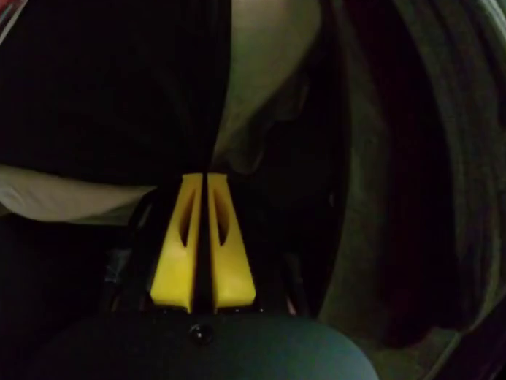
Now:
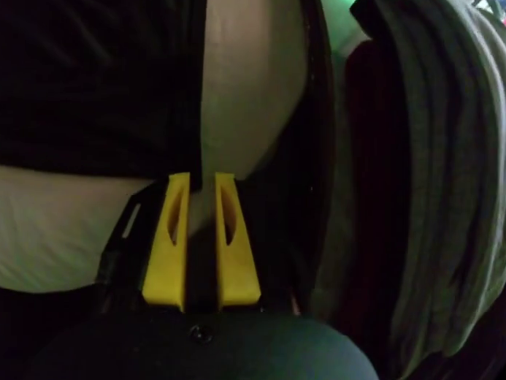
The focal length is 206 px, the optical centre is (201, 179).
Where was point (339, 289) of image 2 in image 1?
[381, 198]
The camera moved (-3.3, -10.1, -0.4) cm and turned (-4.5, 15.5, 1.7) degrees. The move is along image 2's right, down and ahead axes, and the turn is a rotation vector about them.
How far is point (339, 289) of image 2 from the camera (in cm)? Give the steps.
In image 1: (381, 198)
Lens distortion: too large to triangulate
Depth by eye ~ 14.8 cm
